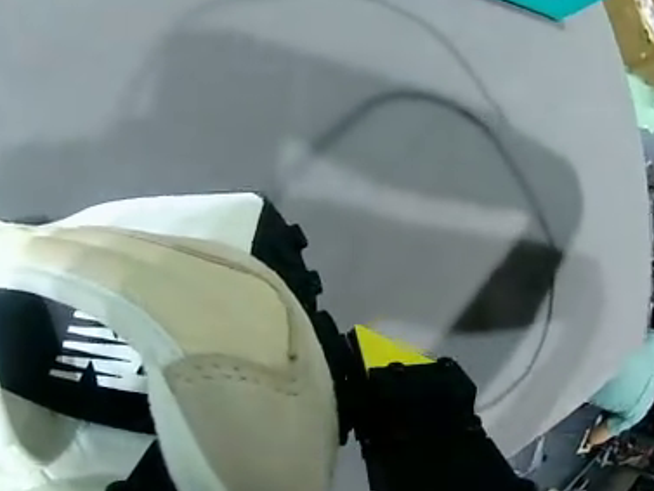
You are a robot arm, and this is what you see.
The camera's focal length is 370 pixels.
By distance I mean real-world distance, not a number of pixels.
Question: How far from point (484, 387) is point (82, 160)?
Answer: 443 mm.

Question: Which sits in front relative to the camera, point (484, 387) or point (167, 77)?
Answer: Point (167, 77).

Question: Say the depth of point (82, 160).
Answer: 228 mm.

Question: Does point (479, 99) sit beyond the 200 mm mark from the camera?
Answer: Yes.

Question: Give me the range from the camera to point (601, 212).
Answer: 439 mm.

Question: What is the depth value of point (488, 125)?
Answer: 352 mm.

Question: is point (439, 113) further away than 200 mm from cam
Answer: Yes.

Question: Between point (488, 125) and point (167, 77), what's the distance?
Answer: 318 mm.

